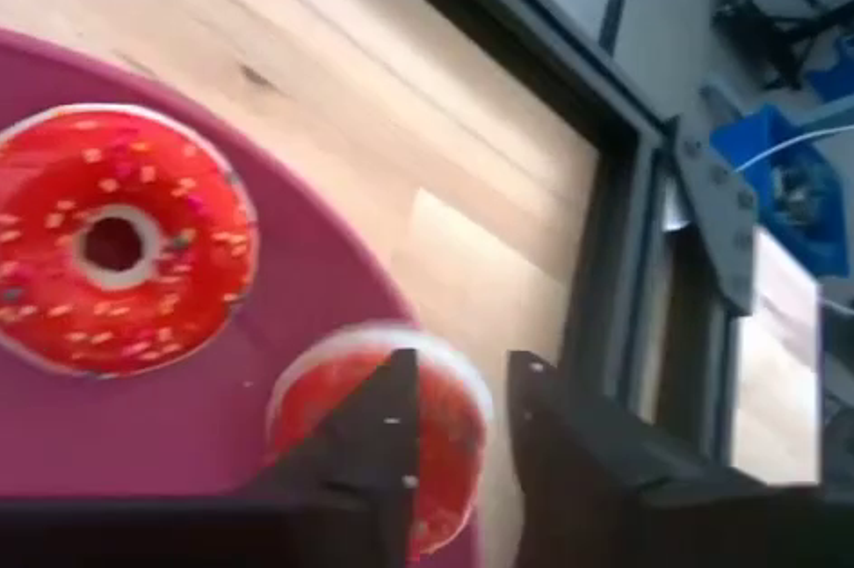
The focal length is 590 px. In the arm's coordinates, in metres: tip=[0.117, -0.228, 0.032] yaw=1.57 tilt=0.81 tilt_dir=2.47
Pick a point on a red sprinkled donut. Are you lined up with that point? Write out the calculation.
Red sprinkled donut: pixel (100, 266)
Spot straight below the gripper: (456, 377)
Error right in the picture ≈ -0.061 m
Error up in the picture ≈ 0.017 m
Picture right, in the arm's axes = (cos(yaw), sin(yaw)) = (cos(1.57), sin(1.57)) = (0.001, 1.000)
Picture up, in the arm's axes = (-sin(yaw), cos(yaw)) = (-1.000, 0.001)
Move = error right · picture right + error up · picture up = -0.061 · (0.001, 1.000) + 0.017 · (-1.000, 0.001) = (-0.017, -0.061) m
Target = tip + move = (0.117, -0.228) + (-0.017, -0.061) = (0.100, -0.289) m
Distance to move = √((-0.017)² + (-0.061)²) = 0.063 m
Lined up (within 0.02 m)? 0.063 ≥ 0.02, so no
